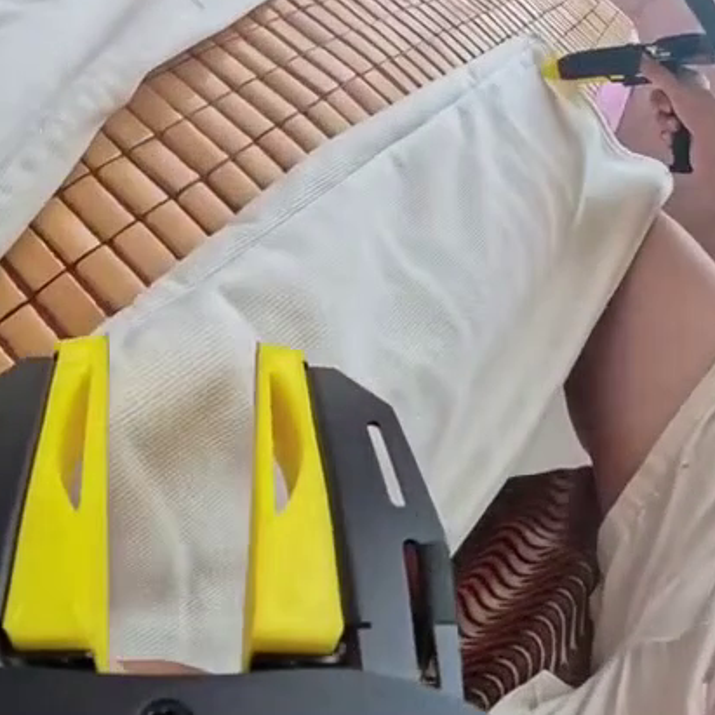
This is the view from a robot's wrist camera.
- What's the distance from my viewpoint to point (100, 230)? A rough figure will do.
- 8 inches.
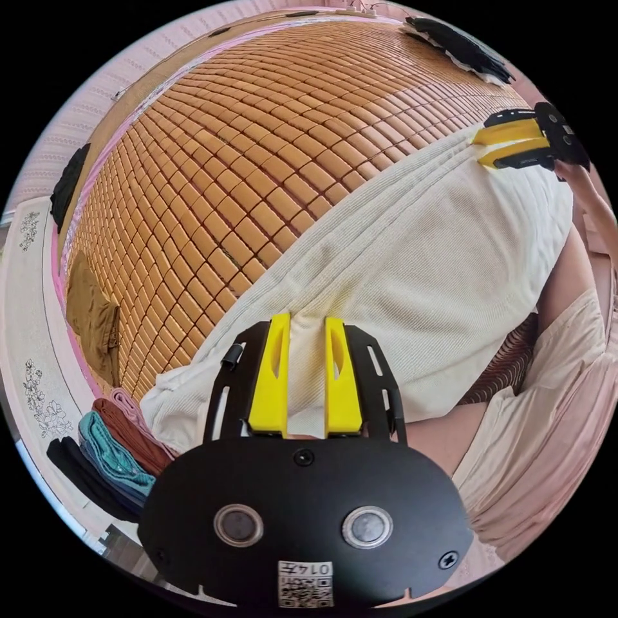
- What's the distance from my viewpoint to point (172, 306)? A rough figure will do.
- 8 inches.
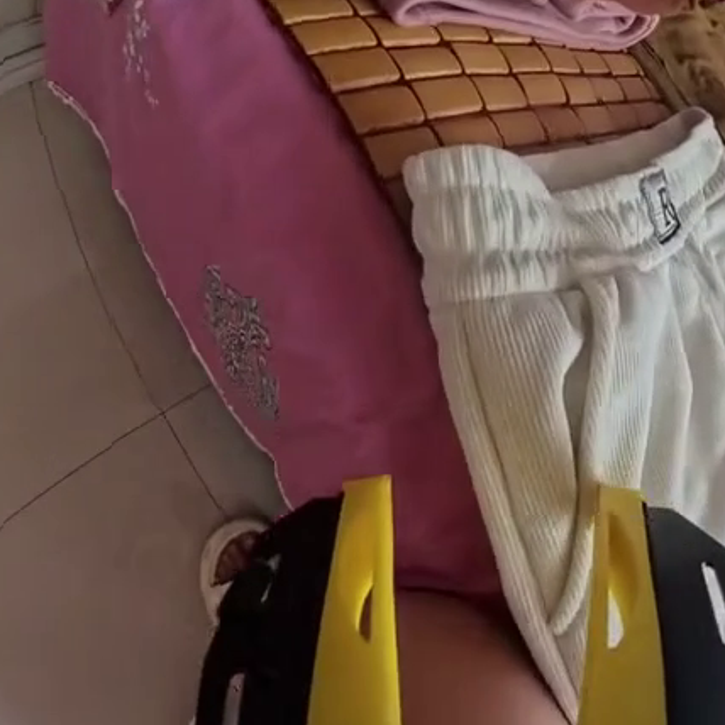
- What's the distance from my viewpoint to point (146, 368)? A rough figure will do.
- 23 inches.
